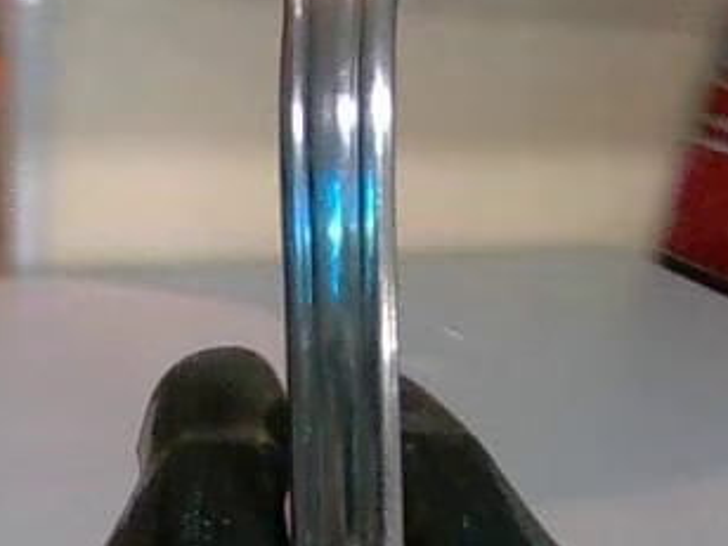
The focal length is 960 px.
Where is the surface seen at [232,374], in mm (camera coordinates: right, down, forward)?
(-12, 9, 87)

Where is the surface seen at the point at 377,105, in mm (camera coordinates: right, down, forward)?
(1, -13, 77)

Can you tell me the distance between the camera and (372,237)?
0.071m

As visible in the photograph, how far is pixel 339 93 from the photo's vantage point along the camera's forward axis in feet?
0.251

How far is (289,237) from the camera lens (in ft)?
0.234

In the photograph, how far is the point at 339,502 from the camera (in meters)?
0.064

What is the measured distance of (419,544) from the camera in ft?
0.221

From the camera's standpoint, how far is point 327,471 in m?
0.065

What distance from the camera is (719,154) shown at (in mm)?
829

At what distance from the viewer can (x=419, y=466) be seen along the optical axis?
0.247ft

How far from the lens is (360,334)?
6.7 cm
